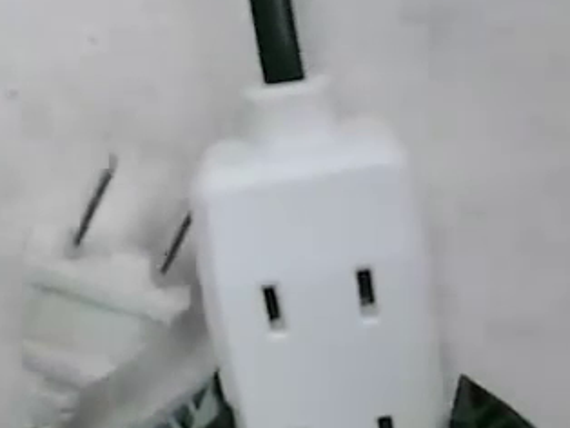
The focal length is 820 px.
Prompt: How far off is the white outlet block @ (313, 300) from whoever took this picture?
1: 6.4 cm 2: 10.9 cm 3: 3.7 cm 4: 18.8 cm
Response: 2

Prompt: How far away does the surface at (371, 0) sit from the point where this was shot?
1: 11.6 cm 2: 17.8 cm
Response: 1

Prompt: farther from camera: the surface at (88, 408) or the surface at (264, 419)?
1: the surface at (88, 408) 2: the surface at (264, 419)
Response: 1

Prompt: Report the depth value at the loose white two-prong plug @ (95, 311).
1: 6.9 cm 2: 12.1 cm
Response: 2

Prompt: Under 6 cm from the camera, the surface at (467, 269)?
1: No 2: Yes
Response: 1

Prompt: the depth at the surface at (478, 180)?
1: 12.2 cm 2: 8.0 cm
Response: 1

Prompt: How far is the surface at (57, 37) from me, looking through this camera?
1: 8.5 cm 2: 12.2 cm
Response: 2

